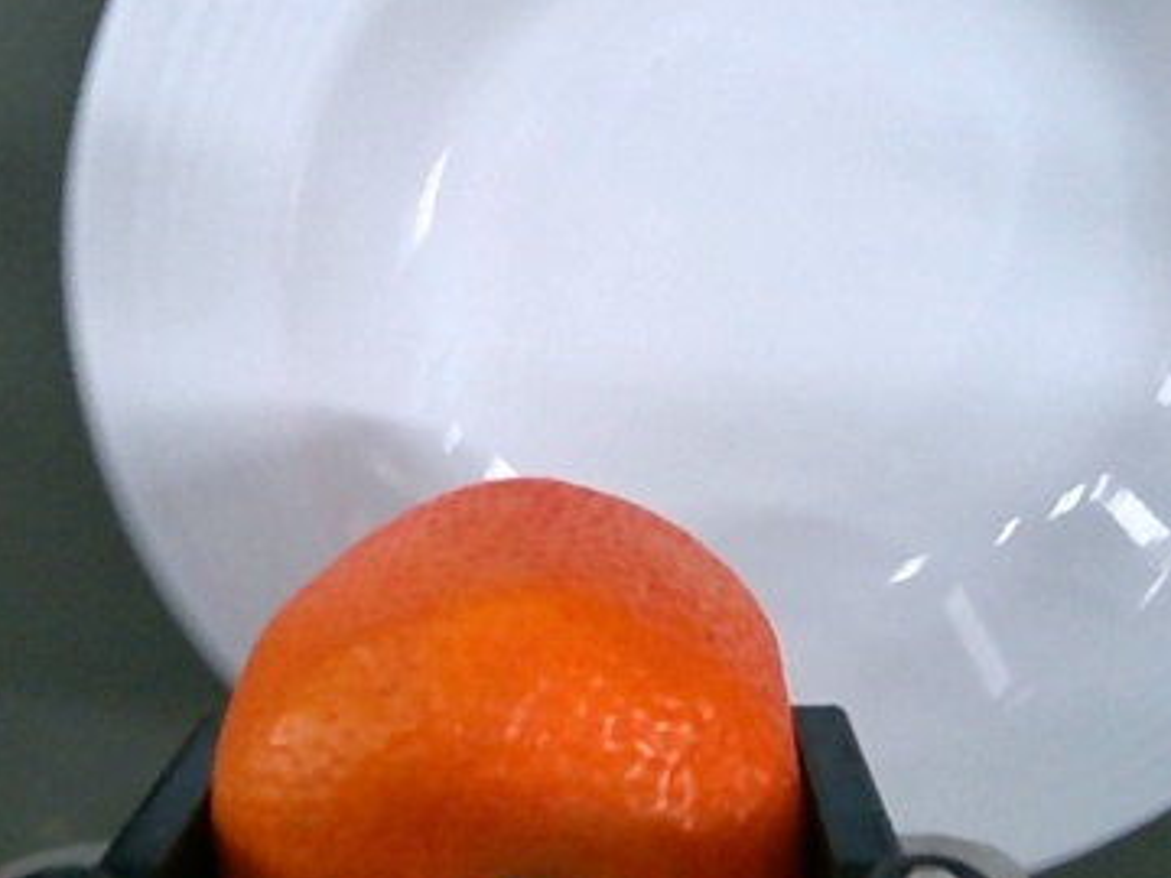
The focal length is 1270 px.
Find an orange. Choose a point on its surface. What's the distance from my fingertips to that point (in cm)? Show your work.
Where the fingertips would meet: pixel (529, 818), depth ≈ 16.4 cm
Orange: pixel (509, 775), depth ≈ 11.6 cm
Ahead = object depth - fingertip depth = 11.6 - 16.4 = -4.8 cm
Right of the fingertips ≈ 0.1 cm
Down from the fingertips ≈ -2.2 cm
Total distance = √(ahead² + right² + down²) = √((-4.8)² + 0.1² + (-2.2)²) = 5.3 cm
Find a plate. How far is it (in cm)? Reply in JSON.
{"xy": [853, 60], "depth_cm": 19.8}
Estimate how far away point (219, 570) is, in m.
0.20
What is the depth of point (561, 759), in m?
0.12
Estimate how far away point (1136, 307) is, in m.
0.20
